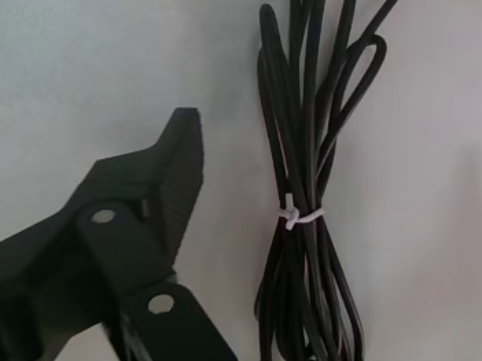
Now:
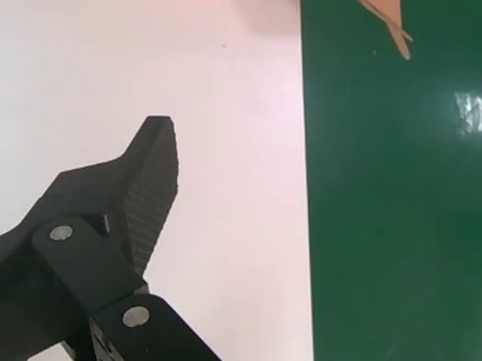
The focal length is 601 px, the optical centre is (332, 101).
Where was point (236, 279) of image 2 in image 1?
out of view
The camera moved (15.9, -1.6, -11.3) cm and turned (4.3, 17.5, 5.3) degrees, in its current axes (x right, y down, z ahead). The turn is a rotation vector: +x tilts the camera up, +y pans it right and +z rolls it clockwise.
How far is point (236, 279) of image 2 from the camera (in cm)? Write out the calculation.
Same point in image 1: out of view, so can't triangulate
Depth by eye: about 37.4 cm
